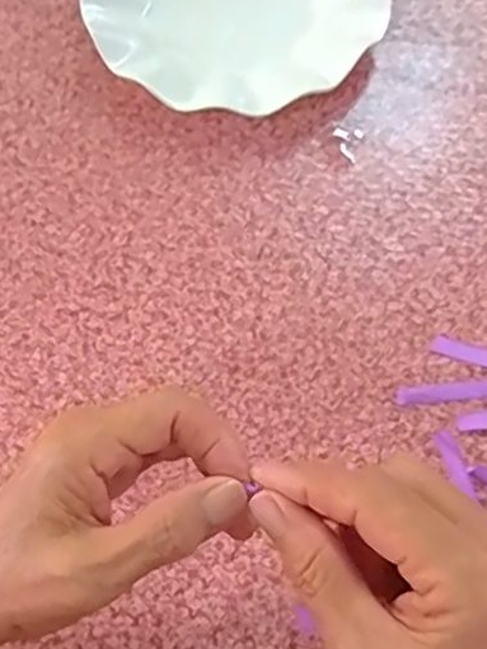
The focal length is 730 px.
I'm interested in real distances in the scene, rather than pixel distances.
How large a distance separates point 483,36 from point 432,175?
10.9cm

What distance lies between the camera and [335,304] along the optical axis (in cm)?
41.4

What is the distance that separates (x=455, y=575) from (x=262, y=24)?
0.371 metres

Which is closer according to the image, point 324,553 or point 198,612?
point 324,553

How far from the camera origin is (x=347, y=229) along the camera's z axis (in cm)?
43.2

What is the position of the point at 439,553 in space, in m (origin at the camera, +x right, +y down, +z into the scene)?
(0.059, 0.070, 0.219)

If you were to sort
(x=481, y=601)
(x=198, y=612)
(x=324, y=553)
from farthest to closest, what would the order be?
1. (x=198, y=612)
2. (x=324, y=553)
3. (x=481, y=601)

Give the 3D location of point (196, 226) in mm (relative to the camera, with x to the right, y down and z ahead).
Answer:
(-28, -56, 428)

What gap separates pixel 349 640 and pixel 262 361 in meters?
0.193

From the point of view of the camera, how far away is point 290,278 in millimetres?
419

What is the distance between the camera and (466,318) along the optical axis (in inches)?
16.30

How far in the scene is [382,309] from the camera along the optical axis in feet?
1.360

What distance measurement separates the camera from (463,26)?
19.26 inches

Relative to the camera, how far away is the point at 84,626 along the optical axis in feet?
1.123

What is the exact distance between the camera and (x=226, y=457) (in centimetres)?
26.3

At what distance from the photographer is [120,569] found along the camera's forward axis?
0.781 feet

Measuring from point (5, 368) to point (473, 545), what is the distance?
26.7 centimetres

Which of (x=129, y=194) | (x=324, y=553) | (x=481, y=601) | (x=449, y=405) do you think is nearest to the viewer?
(x=481, y=601)

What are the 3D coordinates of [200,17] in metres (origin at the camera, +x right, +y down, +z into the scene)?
(-0.028, -0.193, 0.476)

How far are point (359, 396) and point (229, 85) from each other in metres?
0.201

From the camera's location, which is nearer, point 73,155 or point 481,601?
point 481,601

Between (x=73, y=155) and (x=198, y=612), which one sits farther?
(x=73, y=155)
